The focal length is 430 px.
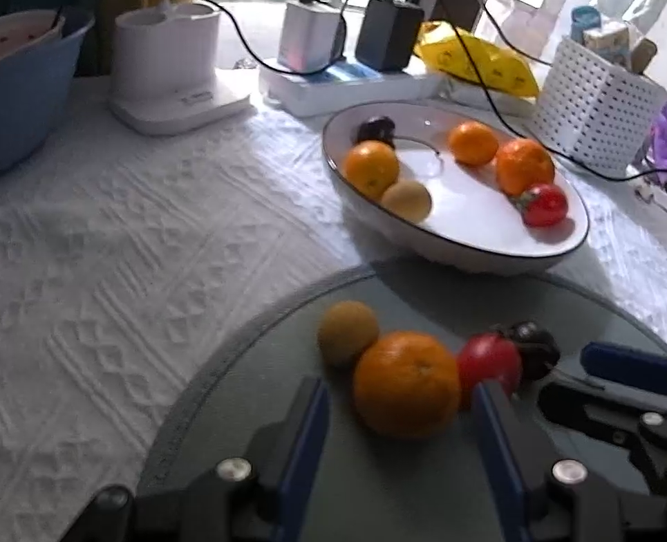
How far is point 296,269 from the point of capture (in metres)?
0.205

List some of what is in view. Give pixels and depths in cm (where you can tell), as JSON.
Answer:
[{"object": "white basket", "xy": [601, 117], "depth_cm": 30.6}, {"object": "dark cherry", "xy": [533, 345], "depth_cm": 16.2}, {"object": "red tomato", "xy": [489, 362], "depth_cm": 14.7}, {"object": "yellow bag", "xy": [477, 58]}, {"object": "white bowl", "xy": [470, 248], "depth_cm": 18.5}, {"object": "small yellow-brown fruit", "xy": [347, 331], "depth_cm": 15.5}]

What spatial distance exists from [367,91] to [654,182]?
1.136 ft

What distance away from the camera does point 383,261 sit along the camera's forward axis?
215 millimetres

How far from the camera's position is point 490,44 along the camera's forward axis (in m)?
0.384

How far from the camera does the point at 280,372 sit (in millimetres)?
161

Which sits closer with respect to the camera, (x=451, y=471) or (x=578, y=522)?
(x=578, y=522)

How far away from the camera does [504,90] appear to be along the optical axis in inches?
15.69

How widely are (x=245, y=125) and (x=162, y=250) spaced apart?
139 millimetres

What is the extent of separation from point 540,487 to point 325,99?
0.313m

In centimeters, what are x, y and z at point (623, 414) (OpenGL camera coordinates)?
(10.2, -5.2, -12.0)

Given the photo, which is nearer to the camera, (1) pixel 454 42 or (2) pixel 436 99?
(1) pixel 454 42

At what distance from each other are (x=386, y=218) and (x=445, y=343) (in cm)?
6.4

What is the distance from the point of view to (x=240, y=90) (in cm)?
31.2

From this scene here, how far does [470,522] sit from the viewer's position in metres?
0.126

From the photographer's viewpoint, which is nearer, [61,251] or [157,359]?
[157,359]

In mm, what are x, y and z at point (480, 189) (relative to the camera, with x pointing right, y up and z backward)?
(100, 57, -276)

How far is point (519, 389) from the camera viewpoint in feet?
0.559
